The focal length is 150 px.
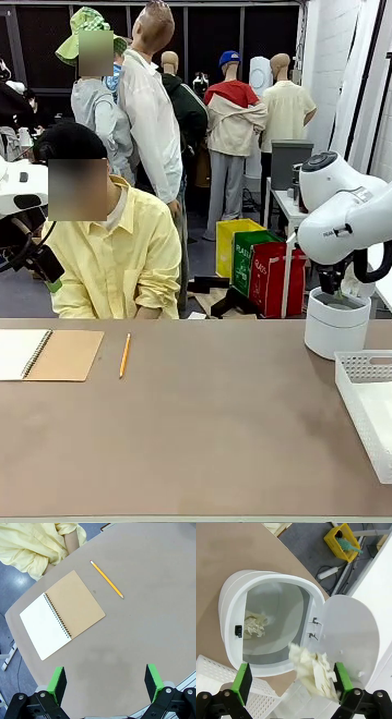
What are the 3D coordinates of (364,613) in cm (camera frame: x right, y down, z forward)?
(6.1, -0.6, 11.9)

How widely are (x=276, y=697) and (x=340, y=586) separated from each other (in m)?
1.55

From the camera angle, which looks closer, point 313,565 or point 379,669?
point 379,669

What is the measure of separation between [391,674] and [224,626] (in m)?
1.27

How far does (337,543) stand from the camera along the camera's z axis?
1239 millimetres

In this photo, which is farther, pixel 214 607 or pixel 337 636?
pixel 214 607

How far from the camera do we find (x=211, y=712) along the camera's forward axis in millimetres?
76

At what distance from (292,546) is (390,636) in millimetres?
1028

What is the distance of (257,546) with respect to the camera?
0.25m

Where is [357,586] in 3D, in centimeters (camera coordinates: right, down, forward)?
(20.9, -11.4, 45.3)

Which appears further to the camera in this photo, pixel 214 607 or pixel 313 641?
pixel 214 607

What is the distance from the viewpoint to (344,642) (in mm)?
142

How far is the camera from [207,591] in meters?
0.23

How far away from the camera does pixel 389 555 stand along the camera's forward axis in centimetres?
49.3

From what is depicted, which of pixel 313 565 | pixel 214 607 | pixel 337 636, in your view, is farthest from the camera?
pixel 313 565

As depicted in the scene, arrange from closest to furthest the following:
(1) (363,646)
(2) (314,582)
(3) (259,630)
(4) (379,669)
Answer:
(1) (363,646) → (3) (259,630) → (2) (314,582) → (4) (379,669)

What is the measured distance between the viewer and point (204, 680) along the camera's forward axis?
0.28 m

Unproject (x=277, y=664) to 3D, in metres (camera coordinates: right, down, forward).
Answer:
(-0.024, 0.062, 0.204)

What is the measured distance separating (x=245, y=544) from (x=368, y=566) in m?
2.01

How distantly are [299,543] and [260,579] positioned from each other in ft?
4.07

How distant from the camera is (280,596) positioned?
0.919ft

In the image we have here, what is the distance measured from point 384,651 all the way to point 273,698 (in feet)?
2.44
